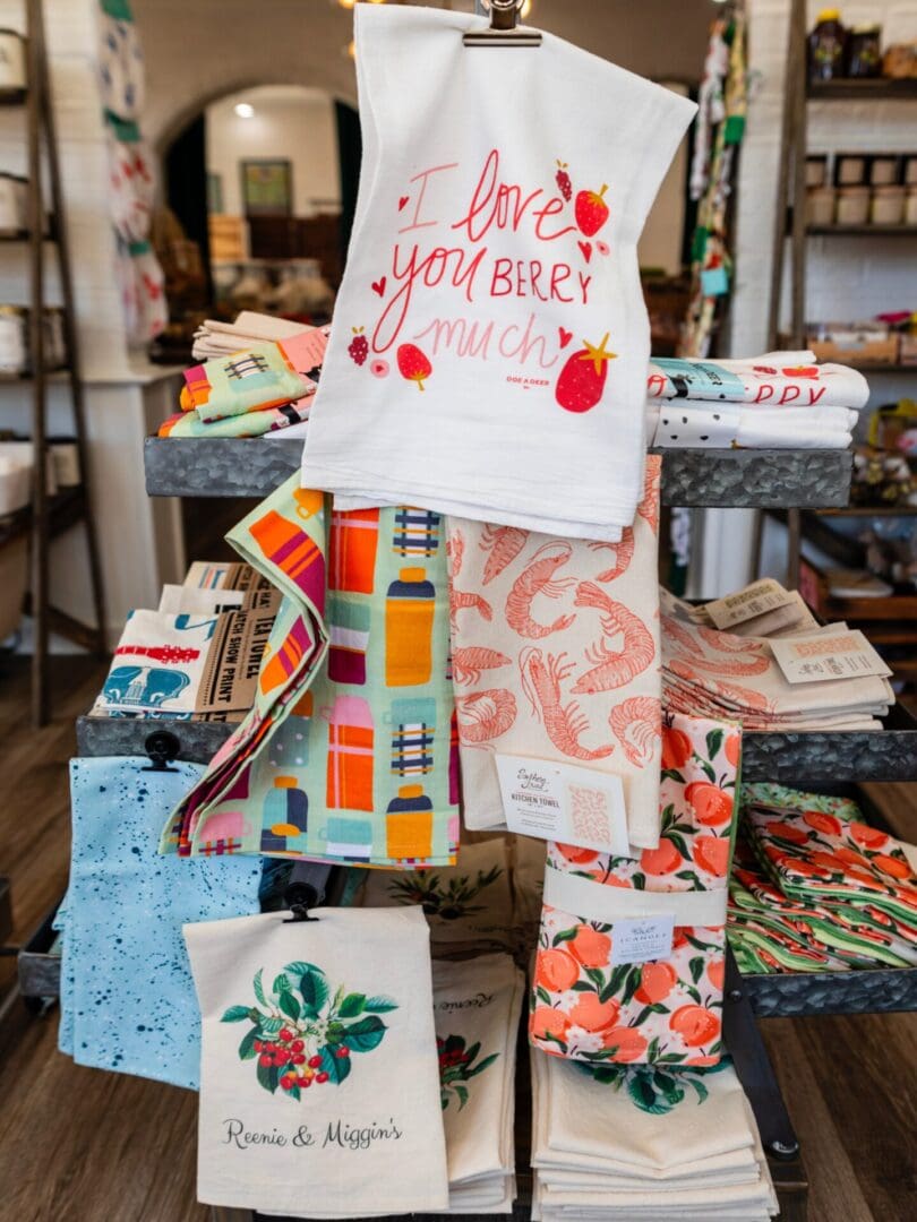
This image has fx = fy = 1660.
(1) Is the blue speckled towel at (138, 921) small enough across to fit a 0.1 m opening?
Solution: No.
(2) Planning a pinch grasp on the white hand towel at (319, 1065): how wide is it?
Solution: 0.25 m.
(3) Hey, how wide's the peach lobster print towel at (558, 657)?
Solution: 0.20 m.
(4) How long do you think the wooden shelf at (682, 472) is?
Solution: 0.71 m.
